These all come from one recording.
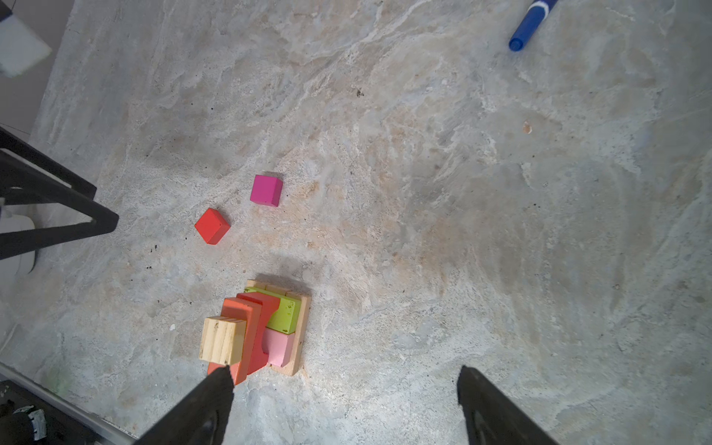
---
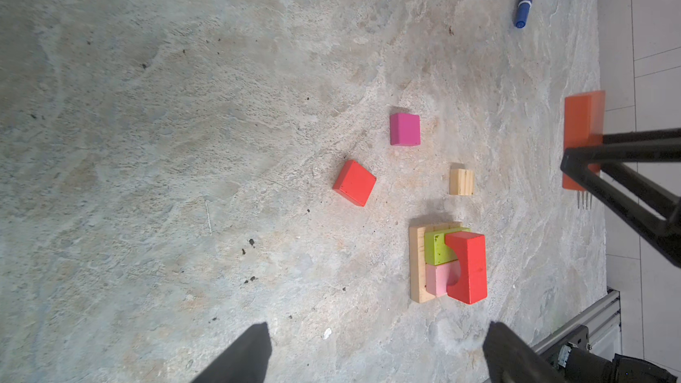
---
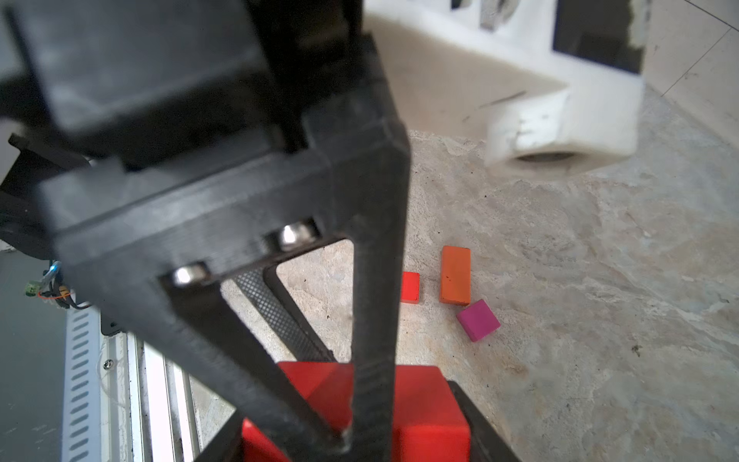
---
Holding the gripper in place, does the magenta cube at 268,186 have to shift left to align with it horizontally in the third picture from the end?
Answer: no
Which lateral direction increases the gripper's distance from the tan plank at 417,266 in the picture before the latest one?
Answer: left
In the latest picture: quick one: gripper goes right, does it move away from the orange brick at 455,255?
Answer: no
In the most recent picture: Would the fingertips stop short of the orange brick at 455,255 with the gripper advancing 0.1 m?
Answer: yes
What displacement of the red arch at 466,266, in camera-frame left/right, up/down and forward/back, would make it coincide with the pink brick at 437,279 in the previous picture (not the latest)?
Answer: left by 0.025 m, then down by 0.017 m, then forward by 0.016 m
